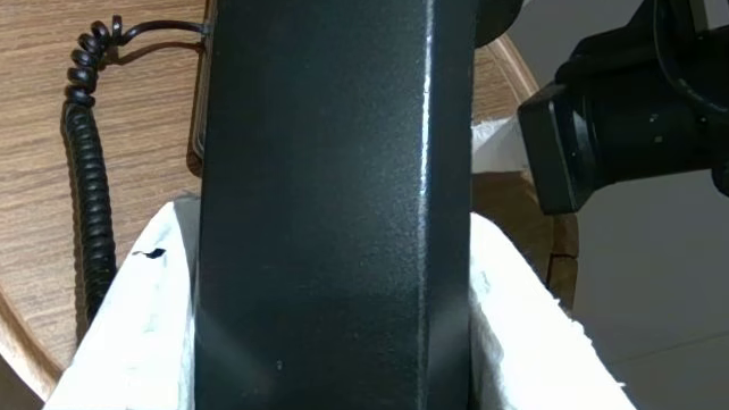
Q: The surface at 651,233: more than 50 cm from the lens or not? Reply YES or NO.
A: YES
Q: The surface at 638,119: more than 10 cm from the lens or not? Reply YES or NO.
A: YES
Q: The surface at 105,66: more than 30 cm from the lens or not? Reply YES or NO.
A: YES
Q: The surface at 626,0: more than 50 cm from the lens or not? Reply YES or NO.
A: YES
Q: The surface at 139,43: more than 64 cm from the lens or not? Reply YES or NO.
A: NO
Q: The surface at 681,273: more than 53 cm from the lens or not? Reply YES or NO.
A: YES
